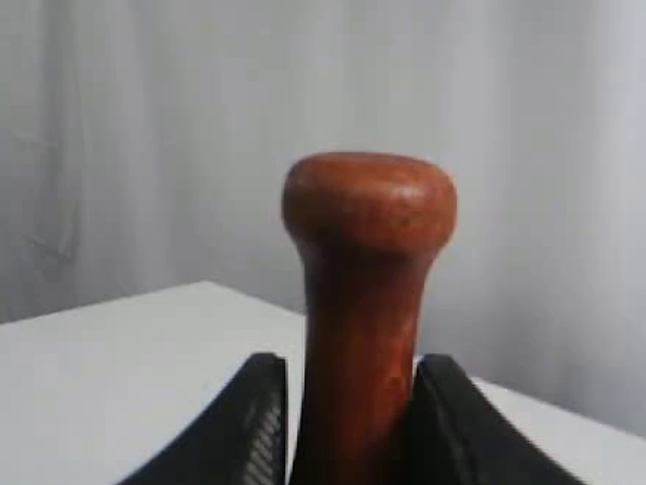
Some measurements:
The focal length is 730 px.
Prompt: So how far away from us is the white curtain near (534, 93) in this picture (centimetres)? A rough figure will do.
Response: 66 centimetres

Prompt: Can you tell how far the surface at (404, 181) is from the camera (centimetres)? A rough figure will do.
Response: 10 centimetres

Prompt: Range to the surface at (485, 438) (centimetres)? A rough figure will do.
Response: 9 centimetres

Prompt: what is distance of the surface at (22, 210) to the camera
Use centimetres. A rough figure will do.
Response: 135 centimetres

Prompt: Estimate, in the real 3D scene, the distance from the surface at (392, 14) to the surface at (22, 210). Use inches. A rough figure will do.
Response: 35 inches

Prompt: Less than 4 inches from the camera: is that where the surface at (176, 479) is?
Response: yes

